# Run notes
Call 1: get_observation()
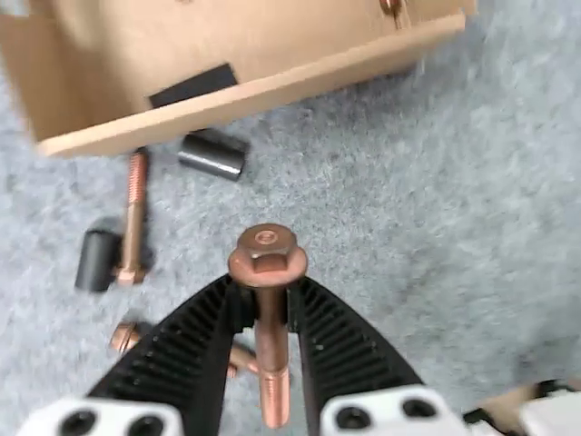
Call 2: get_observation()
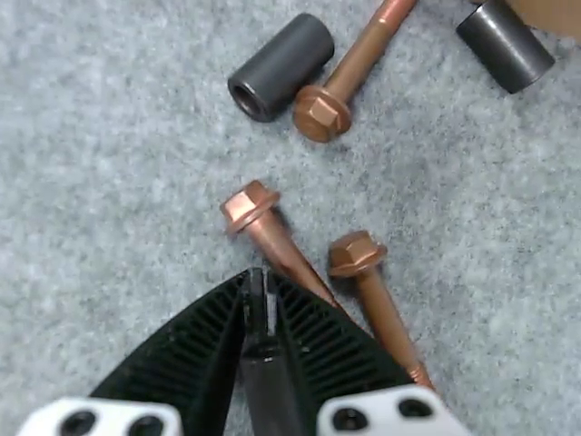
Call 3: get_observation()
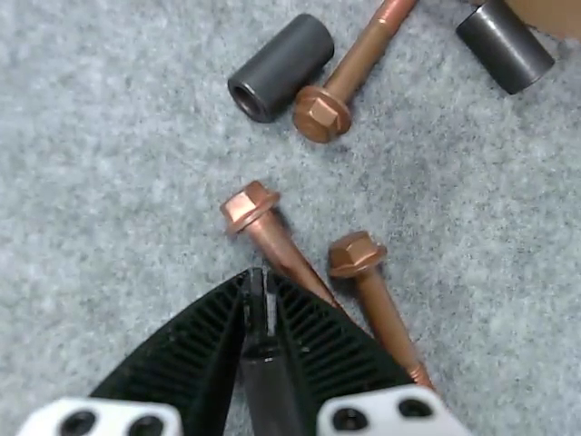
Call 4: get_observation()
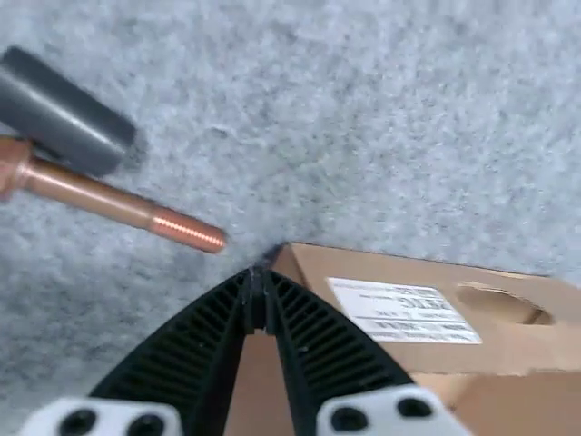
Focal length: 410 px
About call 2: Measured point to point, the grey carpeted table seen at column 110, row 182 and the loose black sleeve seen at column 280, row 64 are 0.061 metres apart.
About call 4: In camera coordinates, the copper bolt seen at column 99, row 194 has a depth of 0.124 metres.
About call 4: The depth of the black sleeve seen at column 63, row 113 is 0.106 metres.
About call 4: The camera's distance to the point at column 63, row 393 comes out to 0.178 metres.
